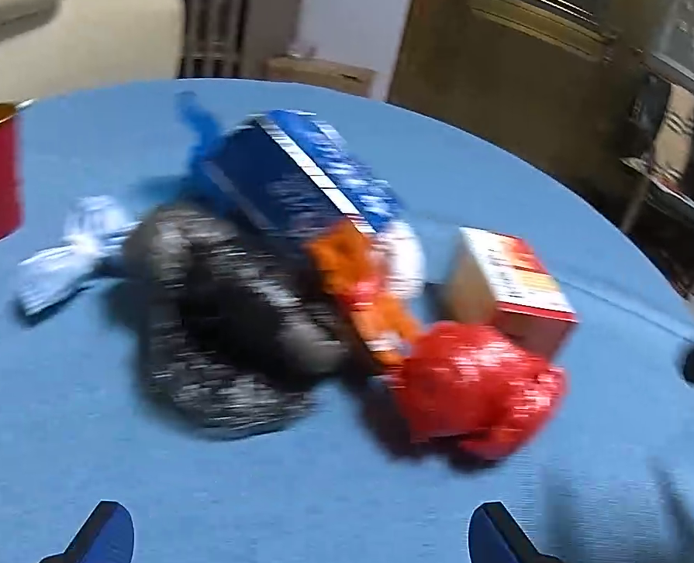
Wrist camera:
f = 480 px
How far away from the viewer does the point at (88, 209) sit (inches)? 9.5
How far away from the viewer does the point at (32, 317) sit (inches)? 8.3
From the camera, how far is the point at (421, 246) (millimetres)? 345
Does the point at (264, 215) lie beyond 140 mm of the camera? Yes
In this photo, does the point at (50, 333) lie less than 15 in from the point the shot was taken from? Yes
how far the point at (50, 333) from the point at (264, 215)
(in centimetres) 12.6
